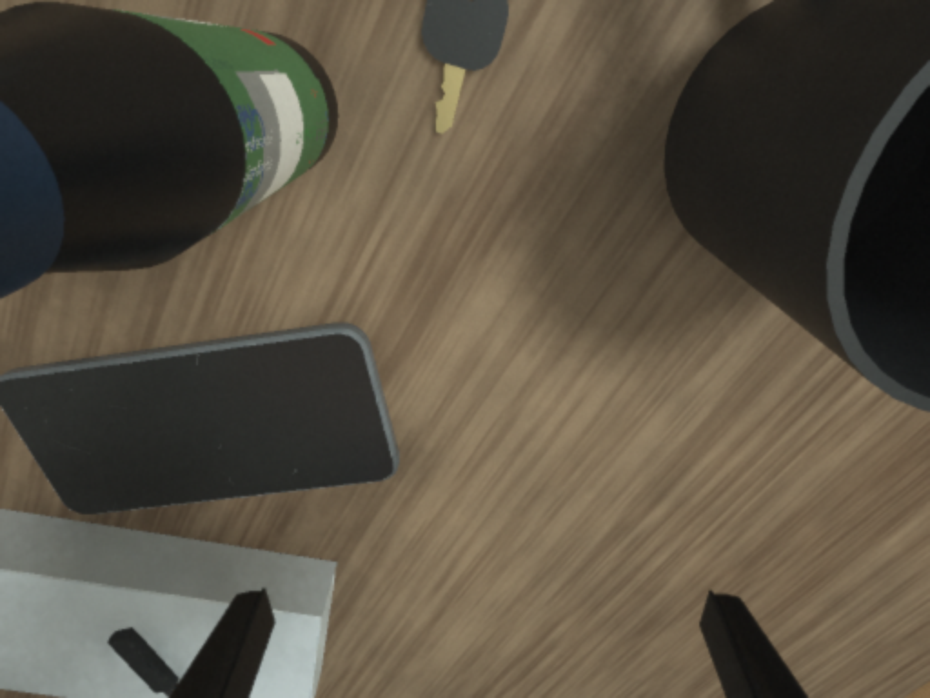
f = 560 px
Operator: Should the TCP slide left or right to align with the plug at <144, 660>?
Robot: left
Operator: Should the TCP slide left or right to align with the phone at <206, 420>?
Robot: left
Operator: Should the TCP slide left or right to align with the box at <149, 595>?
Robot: left
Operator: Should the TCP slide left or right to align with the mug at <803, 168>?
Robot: right
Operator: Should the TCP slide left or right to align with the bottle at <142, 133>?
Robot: left
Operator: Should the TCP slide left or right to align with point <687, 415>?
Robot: right
